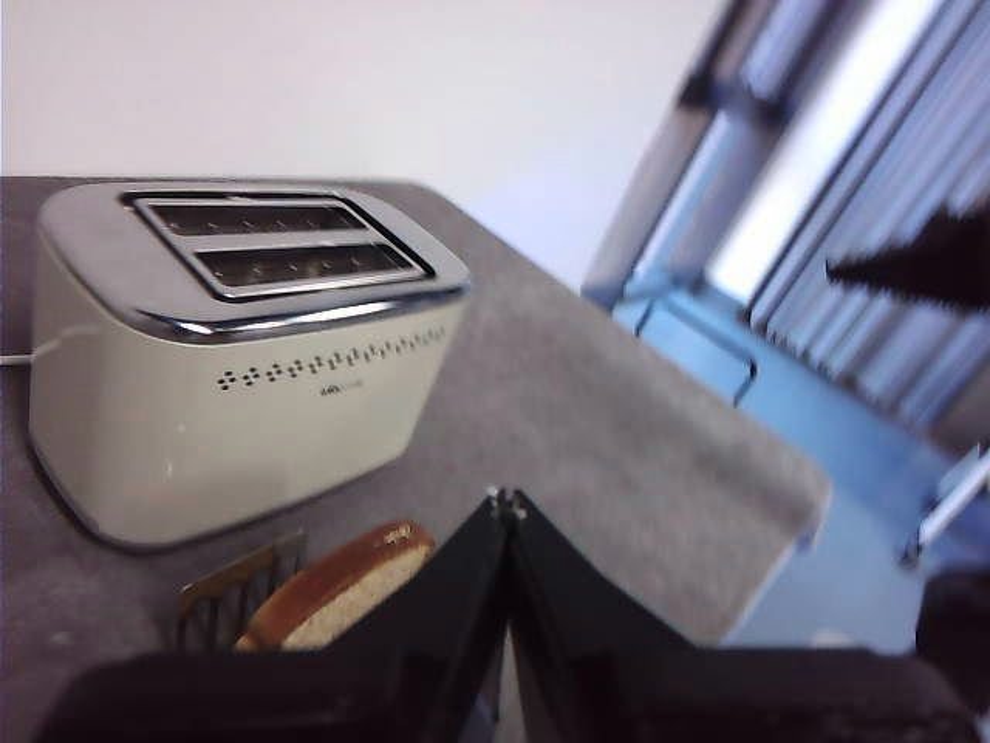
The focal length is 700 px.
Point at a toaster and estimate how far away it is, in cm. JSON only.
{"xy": [234, 372], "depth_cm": 36.7}
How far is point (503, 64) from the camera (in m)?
1.156
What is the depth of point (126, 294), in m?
0.339
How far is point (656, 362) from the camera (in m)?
0.940
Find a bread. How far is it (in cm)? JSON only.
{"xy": [344, 581], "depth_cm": 30.7}
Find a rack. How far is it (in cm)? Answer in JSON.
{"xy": [234, 581], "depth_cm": 42.9}
